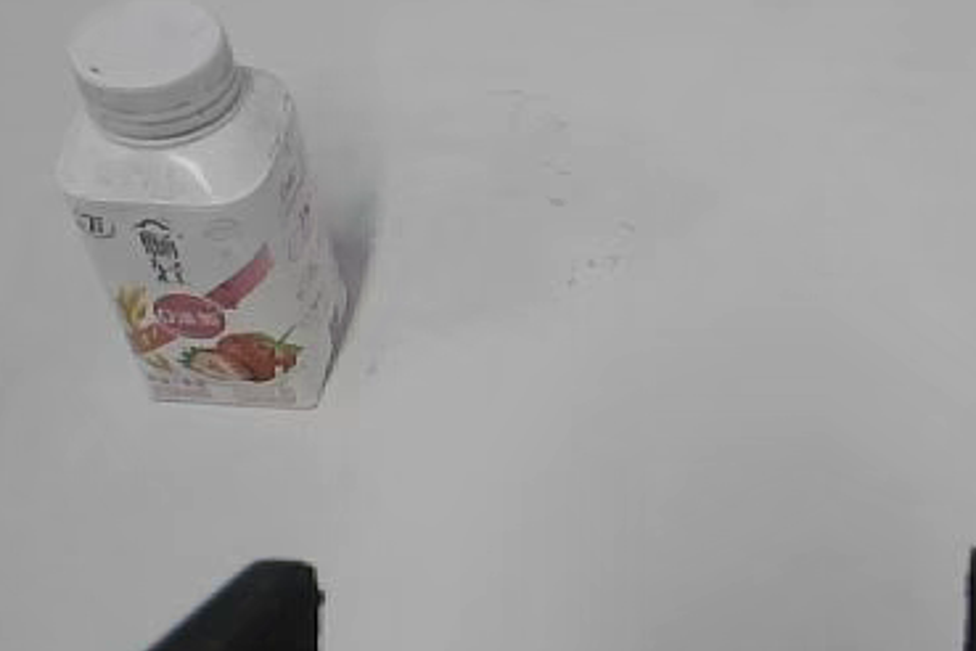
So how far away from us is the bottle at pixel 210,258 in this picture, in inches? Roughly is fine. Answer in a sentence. The distance between the lens and the bottle at pixel 210,258 is 14 inches.
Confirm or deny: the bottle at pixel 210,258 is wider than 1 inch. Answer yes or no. yes
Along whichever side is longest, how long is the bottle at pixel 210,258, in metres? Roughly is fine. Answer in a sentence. A ruler laid along the bottle at pixel 210,258 would read about 0.13 metres.
